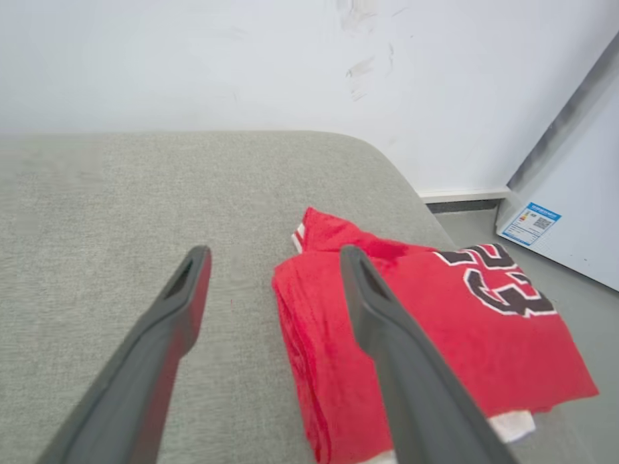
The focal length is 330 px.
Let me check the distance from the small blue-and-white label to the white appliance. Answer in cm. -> approx. 13.2 centimetres
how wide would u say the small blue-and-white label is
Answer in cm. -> approx. 10.5 centimetres
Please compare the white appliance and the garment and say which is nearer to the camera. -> the garment
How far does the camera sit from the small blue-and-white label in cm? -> approx. 76.5 centimetres
